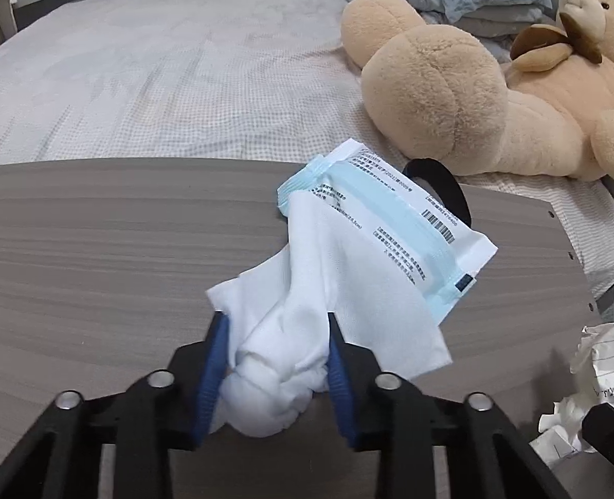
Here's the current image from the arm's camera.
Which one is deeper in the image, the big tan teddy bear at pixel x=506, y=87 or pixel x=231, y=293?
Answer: The big tan teddy bear at pixel x=506, y=87, by depth.
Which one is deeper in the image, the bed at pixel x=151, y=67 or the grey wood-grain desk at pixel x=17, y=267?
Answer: The bed, by depth.
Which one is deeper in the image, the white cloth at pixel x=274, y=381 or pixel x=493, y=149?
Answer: Pixel x=493, y=149, by depth.
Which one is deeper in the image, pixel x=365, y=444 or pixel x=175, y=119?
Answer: Pixel x=175, y=119, by depth.
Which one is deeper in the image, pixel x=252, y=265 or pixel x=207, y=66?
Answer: Pixel x=207, y=66, by depth.
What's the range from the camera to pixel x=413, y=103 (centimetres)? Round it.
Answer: It's 28cm away.
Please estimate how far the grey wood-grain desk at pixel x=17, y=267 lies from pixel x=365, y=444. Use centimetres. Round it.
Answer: Straight line: 18cm.
